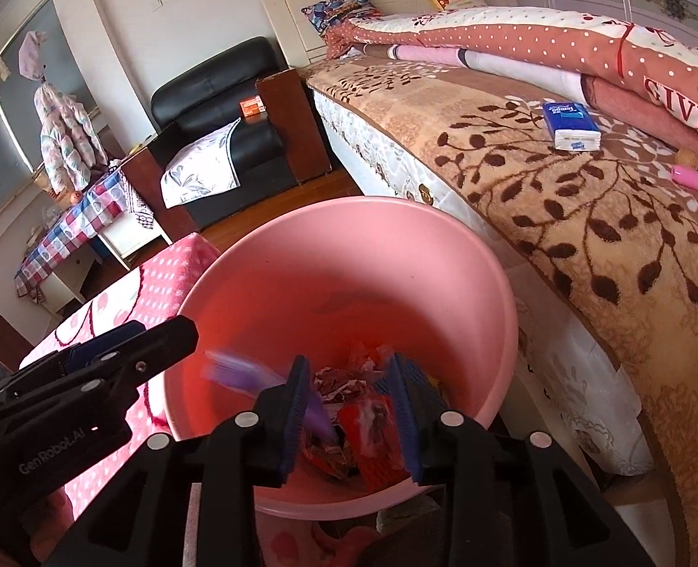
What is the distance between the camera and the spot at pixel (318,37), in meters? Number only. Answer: 1.311
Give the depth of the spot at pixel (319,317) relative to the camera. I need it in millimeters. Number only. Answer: 320
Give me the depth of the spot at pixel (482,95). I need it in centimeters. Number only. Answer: 36.7
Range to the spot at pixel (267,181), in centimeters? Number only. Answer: 130.3
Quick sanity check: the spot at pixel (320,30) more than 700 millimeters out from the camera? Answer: Yep
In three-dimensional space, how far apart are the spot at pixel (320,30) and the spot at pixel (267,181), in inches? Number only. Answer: 37.9
